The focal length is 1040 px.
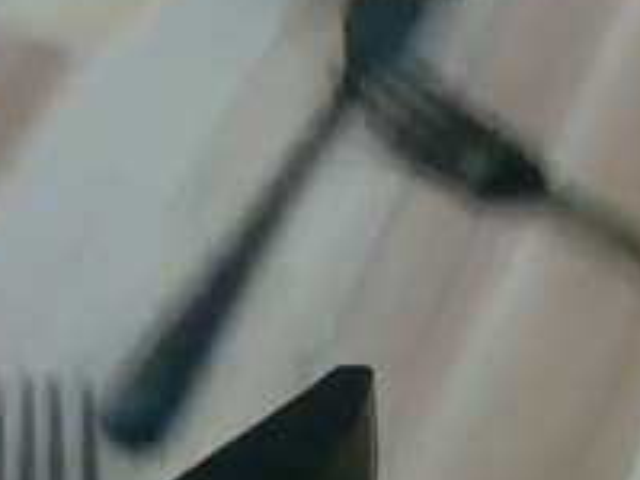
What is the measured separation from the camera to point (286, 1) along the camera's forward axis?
0.303 m

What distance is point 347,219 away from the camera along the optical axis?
0.863 feet

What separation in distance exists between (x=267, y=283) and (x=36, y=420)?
6.0 centimetres

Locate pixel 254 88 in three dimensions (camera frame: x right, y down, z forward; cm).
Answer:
(-1.7, -4.1, 28.8)

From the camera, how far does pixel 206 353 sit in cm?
24.8

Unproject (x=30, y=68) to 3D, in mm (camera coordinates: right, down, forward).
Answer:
(-78, -47, 300)

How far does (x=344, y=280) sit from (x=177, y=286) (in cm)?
4.0

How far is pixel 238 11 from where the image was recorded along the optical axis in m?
0.303

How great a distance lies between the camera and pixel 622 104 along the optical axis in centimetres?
27.2

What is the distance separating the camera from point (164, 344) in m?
0.251

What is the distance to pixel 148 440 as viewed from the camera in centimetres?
23.9

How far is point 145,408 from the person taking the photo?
0.797ft

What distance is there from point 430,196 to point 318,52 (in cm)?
5.7

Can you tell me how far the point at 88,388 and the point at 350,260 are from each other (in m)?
0.067

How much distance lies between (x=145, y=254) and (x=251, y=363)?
41 millimetres

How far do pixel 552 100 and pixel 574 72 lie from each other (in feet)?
0.040

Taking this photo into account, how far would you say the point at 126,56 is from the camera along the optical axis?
300mm

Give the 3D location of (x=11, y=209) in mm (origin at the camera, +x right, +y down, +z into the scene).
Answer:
(-76, -8, 276)
